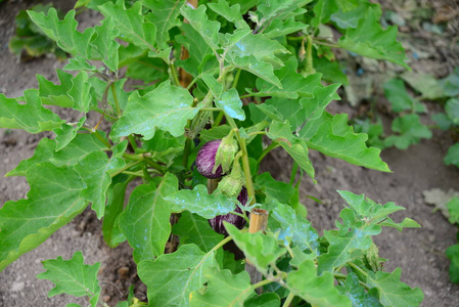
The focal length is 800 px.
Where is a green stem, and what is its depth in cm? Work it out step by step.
Pixel: (243, 161)
Opposite edges: (226, 114), (255, 203)
Span in the image = sqrt((255 - 226)**2 + (203 - 114)**2) = 94 px
Actual span ~ 13.5 cm
Distance = focal length * actual span / span in the image = 800 * 13.5 / 94 = 114.9 cm
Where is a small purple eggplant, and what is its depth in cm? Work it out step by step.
Pixel: (230, 216)
Opposite edges: (216, 231), (247, 193)
Span in the image = sqrt((247 - 216)**2 + (231 - 193)**2) = 49 px
Actual span ~ 7.4 cm
Distance = focal length * actual span / span in the image = 800 * 7.4 / 49 = 120.8 cm
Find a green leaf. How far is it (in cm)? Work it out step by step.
Pixel: (341, 141)
Opposite edges: (306, 123), (389, 170)
Span in the image = sqrt((389 - 306)**2 + (170 - 123)**2) = 95 px
Actual span ~ 14.0 cm
Distance = focal length * actual span / span in the image = 800 * 14.0 / 95 = 117.9 cm
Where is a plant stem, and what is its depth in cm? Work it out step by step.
Pixel: (309, 56)
Opposite edges: (309, 35), (310, 74)
Span in the image = sqrt((310 - 309)**2 + (74 - 35)**2) = 39 px
Actual span ~ 7.2 cm
Distance = focal length * actual span / span in the image = 800 * 7.2 / 39 = 147.7 cm
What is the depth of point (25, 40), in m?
1.910
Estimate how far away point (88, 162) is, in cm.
116.6
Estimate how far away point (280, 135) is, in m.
1.132
